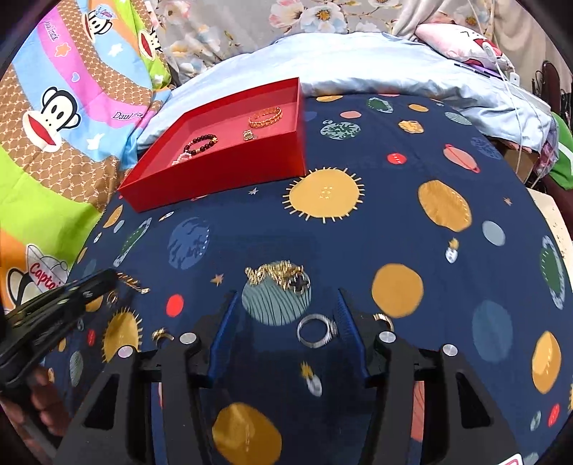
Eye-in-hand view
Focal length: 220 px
> I'd like to know the distance between point <388, 238> and the dark clover charm seen at <299, 282>.
[A] 12.9 centimeters
[B] 7.1 centimeters
B
> Now find how far point <452, 128> is from point <343, 249>.
[A] 26.1 centimeters
[B] 16.3 centimeters
A
> Camera distance of point <343, 249>?
[A] 15.3 centimeters
[B] 9.8 centimeters
A
> Work out how far point <387, 302> is from the camera's viewpoint.
[A] 12.3 centimeters
[B] 8.2 centimeters
A
> How distant is point <178, 224> from point <413, 147>?
[A] 17.5 centimeters
[B] 41.7 centimeters
[C] 27.0 centimeters
[D] 11.3 centimeters
C
